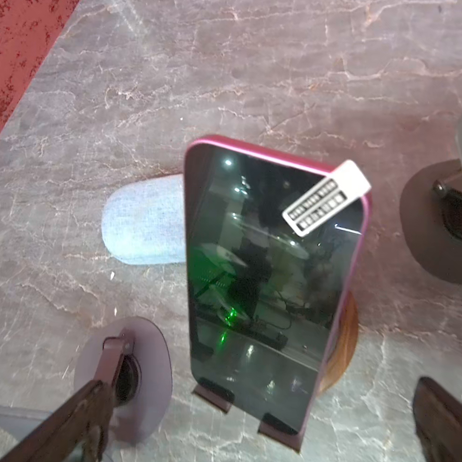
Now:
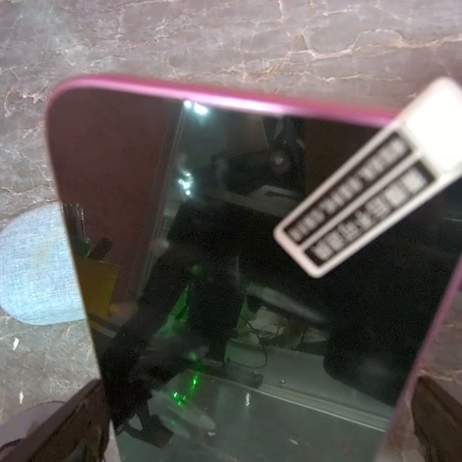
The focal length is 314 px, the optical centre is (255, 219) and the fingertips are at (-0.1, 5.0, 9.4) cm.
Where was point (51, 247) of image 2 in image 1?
[143, 211]
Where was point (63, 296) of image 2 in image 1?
[149, 245]
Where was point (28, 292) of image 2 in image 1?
[127, 240]
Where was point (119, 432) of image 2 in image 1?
[192, 335]
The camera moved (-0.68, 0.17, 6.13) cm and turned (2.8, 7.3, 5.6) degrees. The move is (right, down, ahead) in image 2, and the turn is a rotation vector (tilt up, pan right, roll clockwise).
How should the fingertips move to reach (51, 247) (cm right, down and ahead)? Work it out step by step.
In image 1: (143, 211)
Lens distortion: small
Without the rotation = (143, 211) rotated by (-2.8, -7.3, -5.6) degrees = (96, 240)
Disparity in x = 96 - 51 = 45 px
Pixels from centre = 96 - 255 = -159 px
Depth = (focal length * move right - pixels from centre * move ahead) / disparity = (314 * (-0.68) - (-159) * 6.13) / 45 = (-213.52 - (-974.67)) / 45 = 761.15 / 45 = 16.9 cm
Right of the camera = (x - centre x) * depth / focal length = (51 - 255) * 16.9 / 314 = -11.0 cm
Down from the camera = (y - centre y) * depth / focal length = (247 - 219) * 16.9 / 314 = 1.5 cm
Offset = (right, down, depth) - fingertips = (-11.0, 1.5, 16.9) - (-0.1, 5.0, 9.4) = (-10.9, -3.5, 7.5) cm
Is that point where the fingertips would close? no
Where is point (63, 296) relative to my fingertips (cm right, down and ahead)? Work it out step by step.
In image 1: (149, 245)
Lens distortion: small
Without the rotation = (149, 245) rotated by (-2.8, -7.3, -5.6) degrees = (105, 275)
Disparity in x = 105 - 63 = 42 px
Pixels from centre = 105 - 255 = -150 px
Depth = (focal length * move right - pixels from centre * move ahead) / disparity = (314 * (-0.68) - (-150) * 6.13) / 42 = (-213.52 - (-919.5)) / 42 = 705.98 / 42 = 16.8 cm
Right of the camera ~ -10.3 cm
Down from the camera ~ 3.9 cm
Offset = (right, down, depth) - fingertips = (-10.3, 3.9, 16.8) - (-0.1, 5.0, 9.4) = (-10.2, -1.1, 7.4) cm
Is that point where the fingertips would close? no
